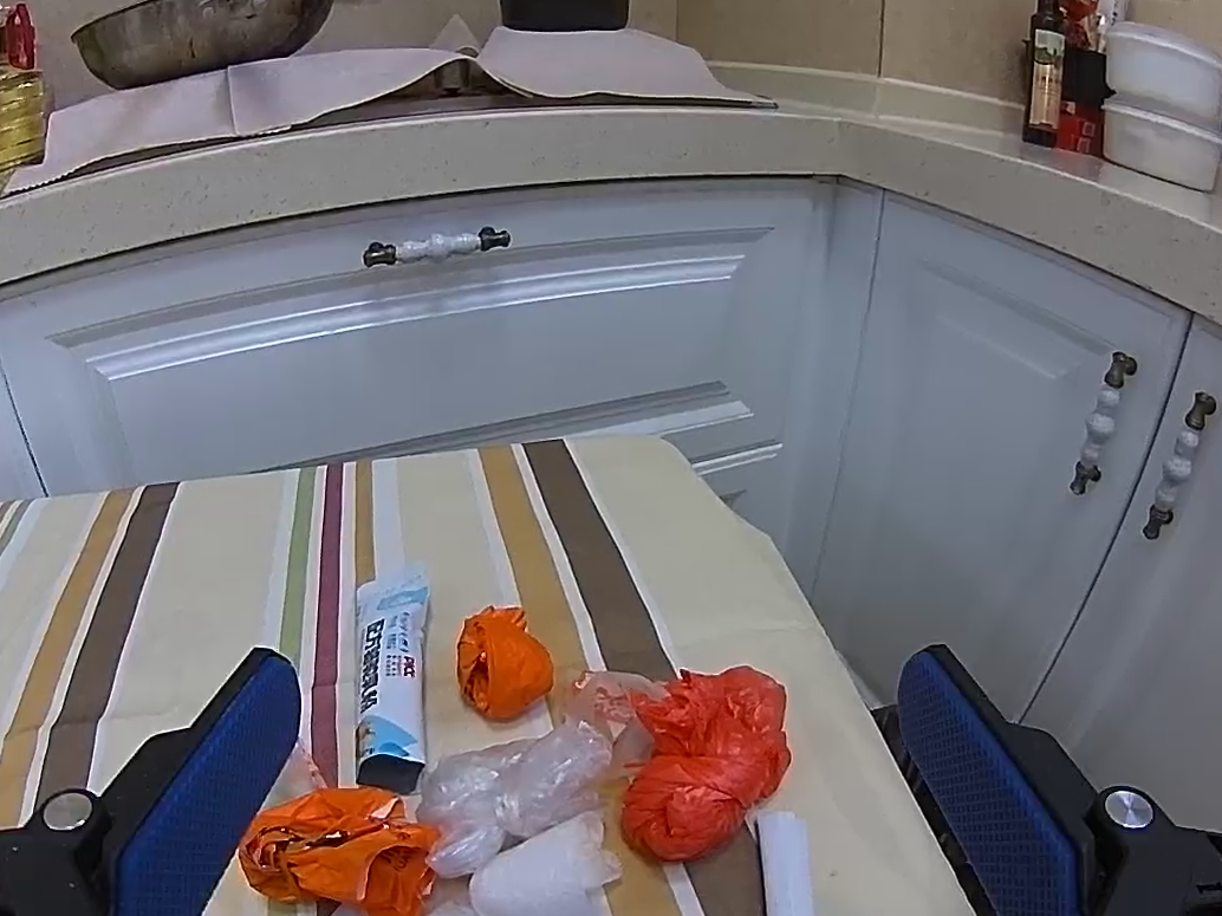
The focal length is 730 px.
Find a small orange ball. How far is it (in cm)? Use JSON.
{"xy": [502, 662], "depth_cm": 28.9}
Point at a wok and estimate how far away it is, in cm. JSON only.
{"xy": [205, 27], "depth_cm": 53.2}
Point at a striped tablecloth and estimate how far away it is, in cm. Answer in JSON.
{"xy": [10, 636], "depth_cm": 31.7}
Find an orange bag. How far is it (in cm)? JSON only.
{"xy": [707, 766], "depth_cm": 24.3}
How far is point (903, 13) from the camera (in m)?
0.694
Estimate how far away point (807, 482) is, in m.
0.870
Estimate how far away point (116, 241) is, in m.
0.438
